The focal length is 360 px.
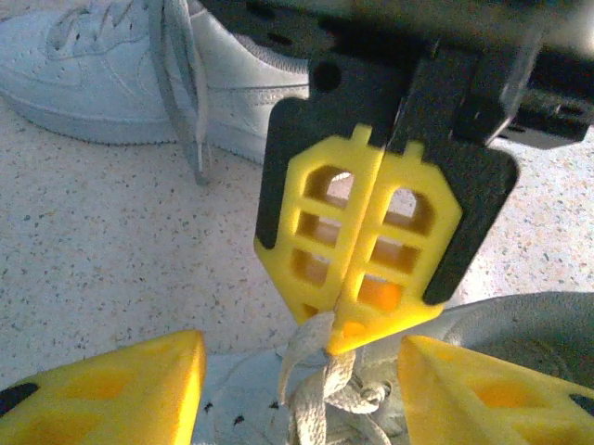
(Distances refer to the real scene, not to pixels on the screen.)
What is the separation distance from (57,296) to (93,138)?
0.374 ft

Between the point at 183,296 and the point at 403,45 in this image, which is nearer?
the point at 403,45

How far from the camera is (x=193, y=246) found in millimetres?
236

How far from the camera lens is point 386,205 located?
0.079m

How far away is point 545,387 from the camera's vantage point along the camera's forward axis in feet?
0.215

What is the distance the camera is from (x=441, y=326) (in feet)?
0.427

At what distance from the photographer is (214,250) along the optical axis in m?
0.235

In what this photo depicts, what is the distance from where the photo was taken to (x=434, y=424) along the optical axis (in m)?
0.070

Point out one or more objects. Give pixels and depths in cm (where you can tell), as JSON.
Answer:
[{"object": "lace", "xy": [310, 404]}, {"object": "speckled tabletop", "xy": [121, 241], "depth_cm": 23.5}]

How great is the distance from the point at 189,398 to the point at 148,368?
0.063 ft

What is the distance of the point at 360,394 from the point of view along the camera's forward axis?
101 mm

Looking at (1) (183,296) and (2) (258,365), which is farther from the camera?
(1) (183,296)

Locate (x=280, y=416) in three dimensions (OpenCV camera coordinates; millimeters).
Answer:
(-6, 67, 124)

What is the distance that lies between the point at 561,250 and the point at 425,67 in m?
0.244

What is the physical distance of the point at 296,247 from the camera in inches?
3.60

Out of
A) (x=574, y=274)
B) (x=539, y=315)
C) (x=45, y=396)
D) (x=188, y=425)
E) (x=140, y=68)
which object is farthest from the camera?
(x=574, y=274)

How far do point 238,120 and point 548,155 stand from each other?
241 mm

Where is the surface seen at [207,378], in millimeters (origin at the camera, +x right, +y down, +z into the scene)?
(-36, 64, 146)
